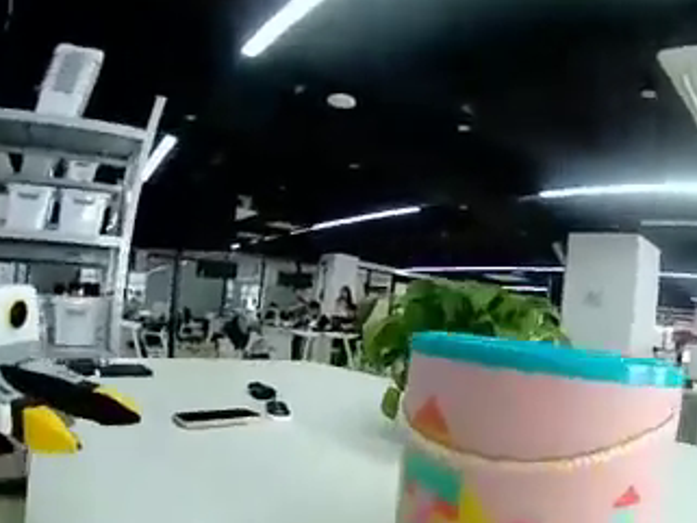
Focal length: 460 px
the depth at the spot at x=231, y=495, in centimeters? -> roughly 44.7 centimeters
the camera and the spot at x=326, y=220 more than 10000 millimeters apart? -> no
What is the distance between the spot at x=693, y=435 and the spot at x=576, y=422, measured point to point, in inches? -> roughly 121.0 inches
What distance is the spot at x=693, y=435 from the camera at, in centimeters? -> roughly 219.7 centimeters
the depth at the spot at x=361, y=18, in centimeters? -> roughly 252.0 centimeters
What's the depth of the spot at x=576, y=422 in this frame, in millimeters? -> roughly 199 millimeters
